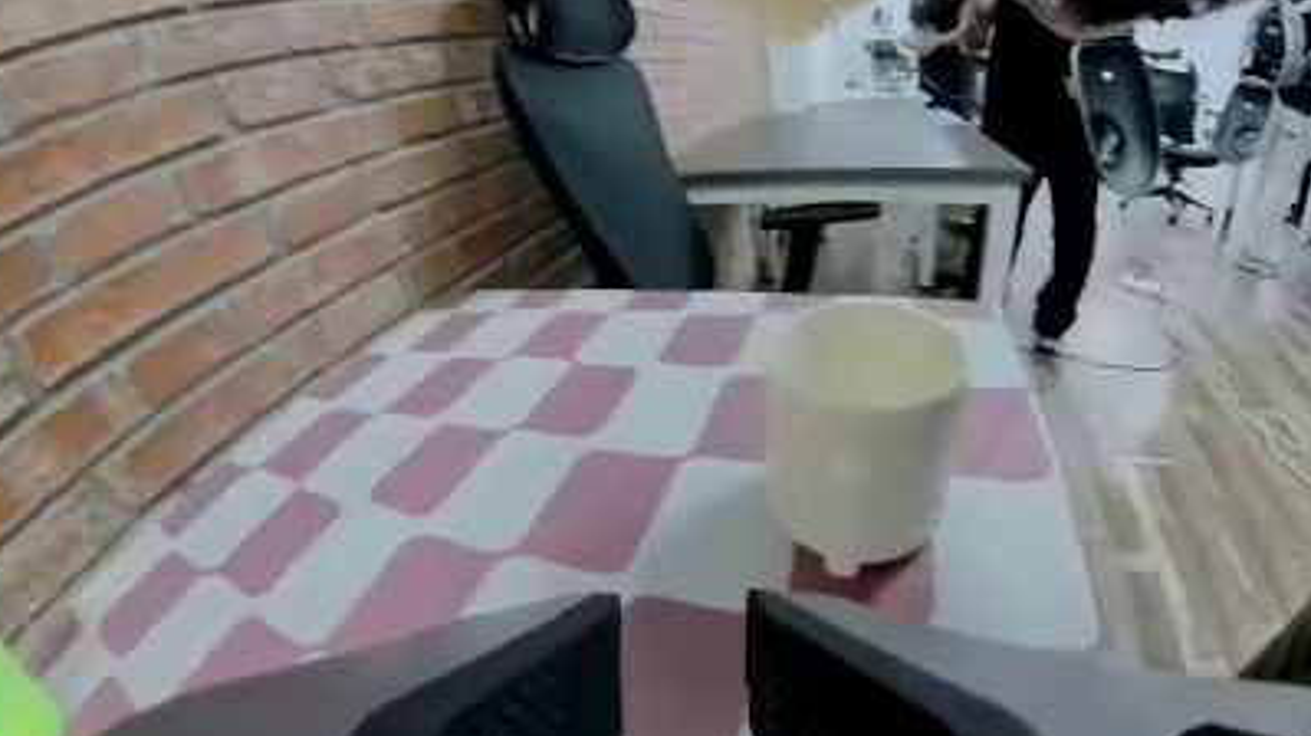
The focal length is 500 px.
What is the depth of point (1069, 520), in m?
0.205
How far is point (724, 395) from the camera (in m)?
0.341
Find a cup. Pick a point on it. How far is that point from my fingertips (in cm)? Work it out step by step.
Where the fingertips would meet: at (718, 582), depth ≈ 11.0 cm
Cup: at (859, 481), depth ≈ 18.2 cm
Forward = object depth - fingertip depth = 18.2 - 11.0 = 7.2 cm
Right of the fingertips ≈ 5.9 cm
Down from the fingertips ≈ -0.5 cm
Total distance = √(forward² + right² + down²) = √(7.2² + 5.9² + (-0.5)²) = 9.3 cm
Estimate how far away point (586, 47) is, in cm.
66.6
